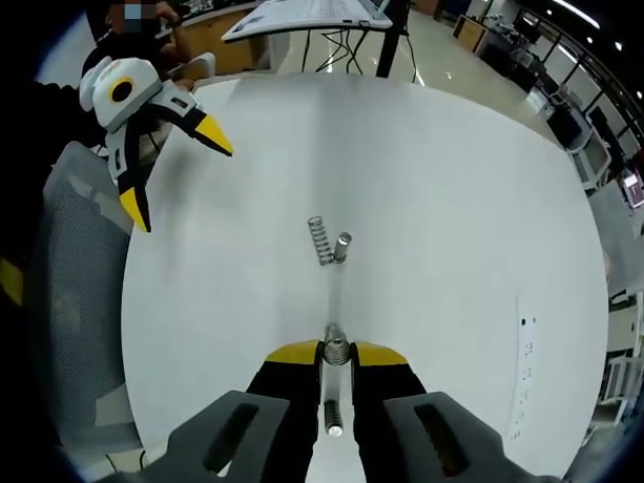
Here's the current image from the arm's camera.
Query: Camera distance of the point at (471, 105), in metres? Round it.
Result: Relative to the camera, the point at (471, 105) sits at a depth of 0.36 metres.
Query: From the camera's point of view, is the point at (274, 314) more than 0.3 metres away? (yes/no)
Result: No
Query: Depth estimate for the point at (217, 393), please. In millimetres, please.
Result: The point at (217, 393) sits 184 millimetres from the camera.
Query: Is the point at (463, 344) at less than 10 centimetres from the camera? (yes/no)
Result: No
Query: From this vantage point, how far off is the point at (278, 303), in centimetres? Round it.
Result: The point at (278, 303) lies at roughly 22 centimetres from the camera.
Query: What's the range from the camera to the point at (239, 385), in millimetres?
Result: Measured from the camera, the point at (239, 385) is 189 millimetres away.
